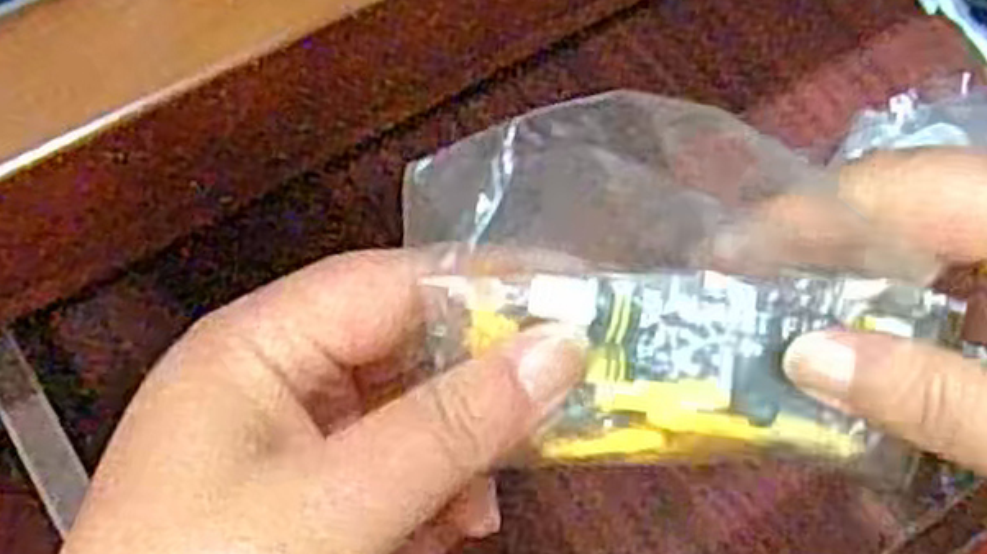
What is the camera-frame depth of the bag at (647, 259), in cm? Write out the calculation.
Opposite edges: (403, 245), (933, 269)
Real size across the view ≈ 11.4 cm
Size in the image = √((933 − 403)² + (269 − 245)²) = 531 px
Focal length ≈ 1250 px
Depth = focal length × real size ÷ size in the image = 1250 × 11.4 ÷ 531 = 26.8 cm
